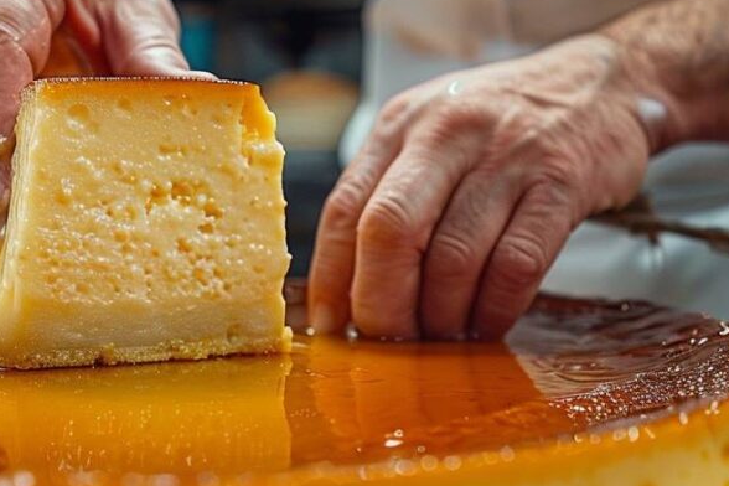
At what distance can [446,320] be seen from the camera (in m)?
1.04

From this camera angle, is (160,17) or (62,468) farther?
(160,17)

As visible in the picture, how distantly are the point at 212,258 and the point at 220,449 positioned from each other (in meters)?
0.28

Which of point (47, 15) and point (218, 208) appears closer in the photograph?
point (218, 208)

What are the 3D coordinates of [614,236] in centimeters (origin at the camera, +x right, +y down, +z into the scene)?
(29, -1, 158)

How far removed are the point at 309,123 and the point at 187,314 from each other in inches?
116

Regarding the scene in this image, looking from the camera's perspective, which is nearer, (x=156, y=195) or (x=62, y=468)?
(x=62, y=468)

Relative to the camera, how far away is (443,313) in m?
1.04

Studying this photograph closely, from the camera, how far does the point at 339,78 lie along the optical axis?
4205mm

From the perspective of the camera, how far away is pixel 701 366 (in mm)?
831

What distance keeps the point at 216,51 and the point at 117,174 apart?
149 inches

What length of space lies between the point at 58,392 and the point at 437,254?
1.03ft

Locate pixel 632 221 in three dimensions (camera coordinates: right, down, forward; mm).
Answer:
(242, -20, 1225)

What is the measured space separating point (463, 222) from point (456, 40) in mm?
738

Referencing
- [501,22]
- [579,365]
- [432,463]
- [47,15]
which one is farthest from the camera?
[501,22]

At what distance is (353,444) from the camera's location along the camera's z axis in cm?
67

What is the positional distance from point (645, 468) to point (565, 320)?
45cm

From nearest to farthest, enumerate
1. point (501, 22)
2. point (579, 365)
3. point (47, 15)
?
point (579, 365)
point (47, 15)
point (501, 22)

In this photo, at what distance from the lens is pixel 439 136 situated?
1.05m

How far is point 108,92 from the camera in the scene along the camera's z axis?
0.89 m

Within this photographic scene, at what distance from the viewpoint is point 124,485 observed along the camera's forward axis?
1.92ft

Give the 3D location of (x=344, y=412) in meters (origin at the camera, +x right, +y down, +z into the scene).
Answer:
(-0.01, 0.09, 0.76)

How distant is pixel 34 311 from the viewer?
905 millimetres
